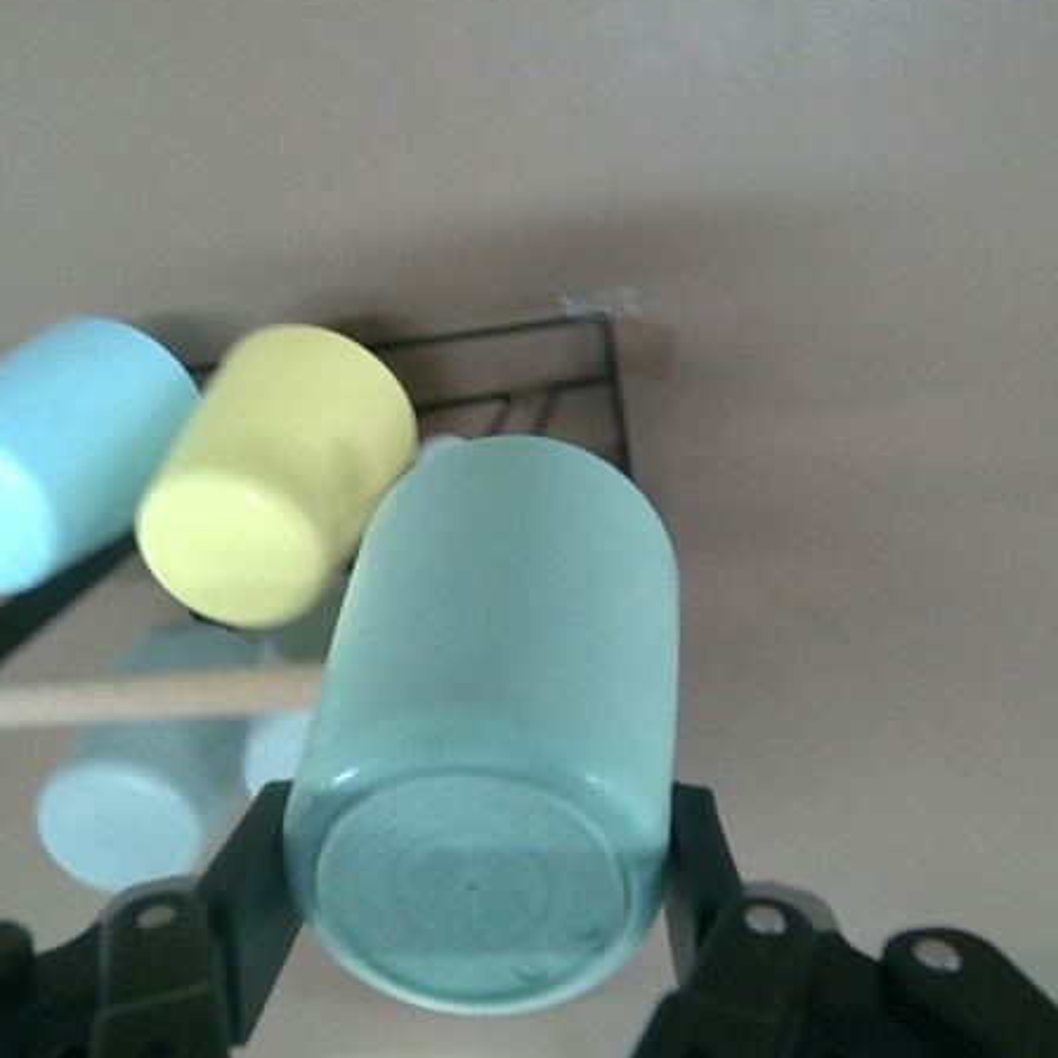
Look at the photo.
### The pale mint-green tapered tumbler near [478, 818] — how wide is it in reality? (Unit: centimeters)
That'd be about 5.5 centimeters.

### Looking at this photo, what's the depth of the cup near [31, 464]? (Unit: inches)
The depth is 10.5 inches.

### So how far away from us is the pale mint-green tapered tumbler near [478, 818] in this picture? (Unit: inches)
That's 4.7 inches.

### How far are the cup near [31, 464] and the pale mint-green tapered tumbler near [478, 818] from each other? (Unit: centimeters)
21.2 centimeters or so.

